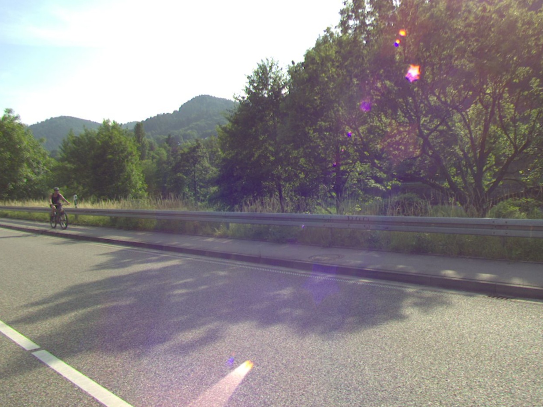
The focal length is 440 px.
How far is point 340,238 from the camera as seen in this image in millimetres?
10504

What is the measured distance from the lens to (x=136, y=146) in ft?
241

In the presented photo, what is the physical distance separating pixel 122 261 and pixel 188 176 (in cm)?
3881

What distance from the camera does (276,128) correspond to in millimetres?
26558

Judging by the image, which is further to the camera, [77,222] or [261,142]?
[261,142]

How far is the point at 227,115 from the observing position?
27751 millimetres

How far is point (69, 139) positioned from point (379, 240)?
7134 centimetres

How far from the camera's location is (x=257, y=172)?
83.3 feet

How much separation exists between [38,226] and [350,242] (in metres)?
18.9

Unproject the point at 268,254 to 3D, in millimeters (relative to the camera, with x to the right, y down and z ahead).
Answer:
(-52, 1128, 10050)

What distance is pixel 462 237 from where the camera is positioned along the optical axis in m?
8.58

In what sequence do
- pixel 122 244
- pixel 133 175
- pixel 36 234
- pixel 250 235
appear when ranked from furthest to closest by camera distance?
pixel 133 175
pixel 36 234
pixel 122 244
pixel 250 235

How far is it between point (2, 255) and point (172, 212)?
18.2 ft

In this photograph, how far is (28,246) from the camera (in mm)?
15259

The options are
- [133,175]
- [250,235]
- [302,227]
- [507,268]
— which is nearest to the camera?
[507,268]

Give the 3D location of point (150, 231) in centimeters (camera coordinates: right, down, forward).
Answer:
(-431, 98, 1630)

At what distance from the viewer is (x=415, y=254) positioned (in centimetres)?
868

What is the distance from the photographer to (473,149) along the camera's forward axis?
87.5 ft

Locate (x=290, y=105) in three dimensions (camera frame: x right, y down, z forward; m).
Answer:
(0.95, -4.69, 21.47)

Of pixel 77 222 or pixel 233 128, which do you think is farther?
pixel 233 128

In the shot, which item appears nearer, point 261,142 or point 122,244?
point 122,244

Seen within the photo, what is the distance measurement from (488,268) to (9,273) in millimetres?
9333

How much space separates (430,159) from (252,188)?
10107 mm
